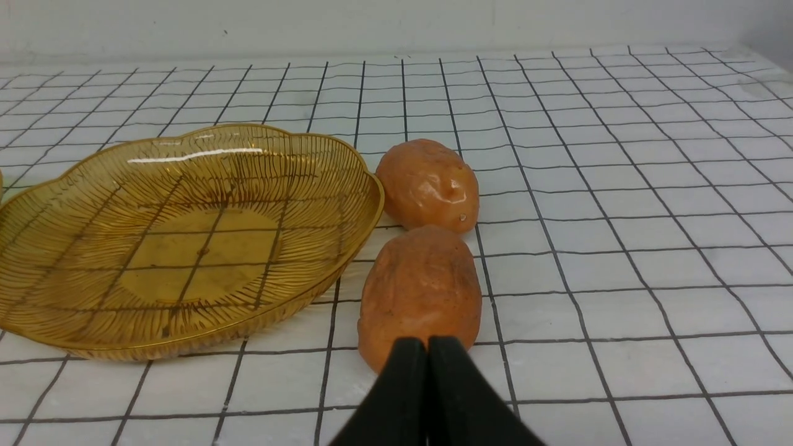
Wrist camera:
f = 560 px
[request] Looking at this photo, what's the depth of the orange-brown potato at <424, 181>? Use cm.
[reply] 37.1cm.
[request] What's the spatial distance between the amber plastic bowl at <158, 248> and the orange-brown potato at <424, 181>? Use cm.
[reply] 19.2cm.
